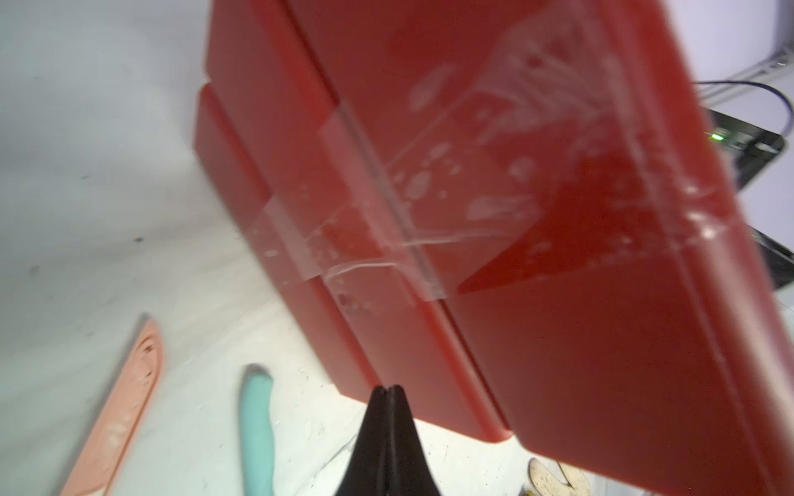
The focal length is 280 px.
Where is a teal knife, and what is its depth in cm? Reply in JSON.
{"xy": [257, 429], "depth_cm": 18.3}
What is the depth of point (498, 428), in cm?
11.4
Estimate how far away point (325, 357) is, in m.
0.21
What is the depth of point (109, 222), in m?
0.17
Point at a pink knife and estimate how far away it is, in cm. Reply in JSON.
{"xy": [125, 408], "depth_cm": 14.9}
